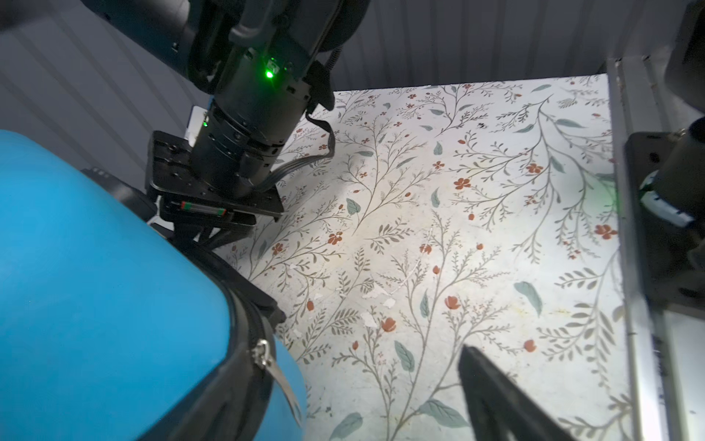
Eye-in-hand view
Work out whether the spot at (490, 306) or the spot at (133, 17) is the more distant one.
the spot at (490, 306)

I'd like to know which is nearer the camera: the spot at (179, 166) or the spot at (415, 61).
the spot at (179, 166)

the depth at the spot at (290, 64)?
13.8 cm

